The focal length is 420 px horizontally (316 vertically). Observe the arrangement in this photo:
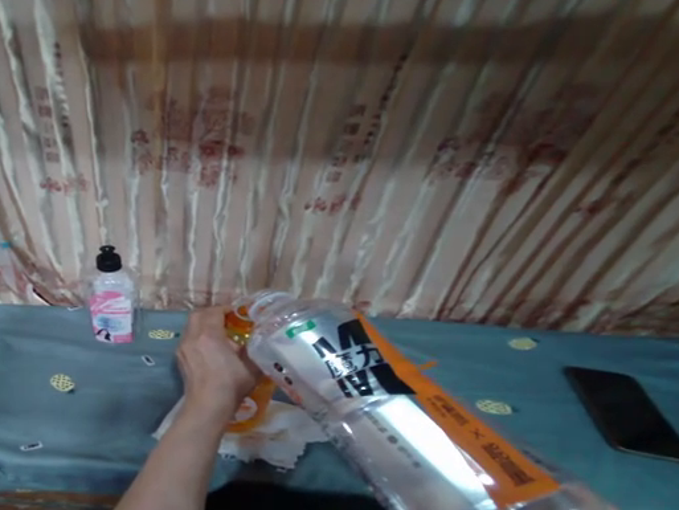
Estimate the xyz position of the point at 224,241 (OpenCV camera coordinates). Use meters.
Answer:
(-0.253, -0.050, 1.012)

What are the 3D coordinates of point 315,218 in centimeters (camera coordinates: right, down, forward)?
(-5.5, -10.6, 102.7)

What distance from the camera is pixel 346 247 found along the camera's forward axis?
1109 millimetres

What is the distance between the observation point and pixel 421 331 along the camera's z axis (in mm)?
797

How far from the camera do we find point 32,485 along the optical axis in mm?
346

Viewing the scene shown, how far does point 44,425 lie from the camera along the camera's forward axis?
1.257ft

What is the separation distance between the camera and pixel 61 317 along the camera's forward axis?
1.865ft

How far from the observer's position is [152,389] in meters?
0.507

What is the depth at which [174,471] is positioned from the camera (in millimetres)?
248

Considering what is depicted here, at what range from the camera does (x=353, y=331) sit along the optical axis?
0.287m

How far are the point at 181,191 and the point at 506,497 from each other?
88.3 cm

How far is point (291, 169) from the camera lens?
952 millimetres

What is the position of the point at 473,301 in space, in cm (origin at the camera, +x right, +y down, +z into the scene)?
(31.0, 16.6, 128.2)

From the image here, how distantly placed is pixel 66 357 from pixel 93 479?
0.231 meters

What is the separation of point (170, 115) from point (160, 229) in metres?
0.306
